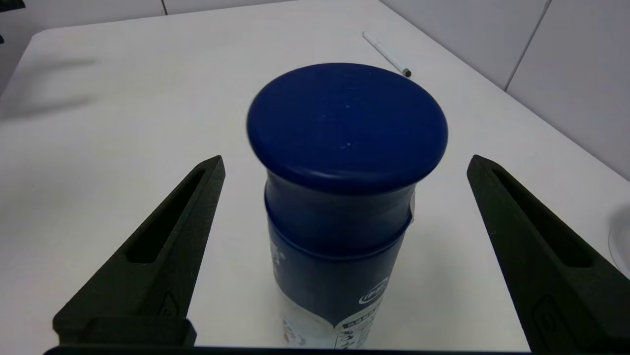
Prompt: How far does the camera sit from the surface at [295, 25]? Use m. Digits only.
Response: 0.539

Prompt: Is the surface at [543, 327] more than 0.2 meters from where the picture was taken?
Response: no

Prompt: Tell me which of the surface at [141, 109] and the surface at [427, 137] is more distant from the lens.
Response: surface at [141, 109]

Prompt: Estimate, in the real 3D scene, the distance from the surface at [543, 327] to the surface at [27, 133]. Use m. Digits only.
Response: 0.462

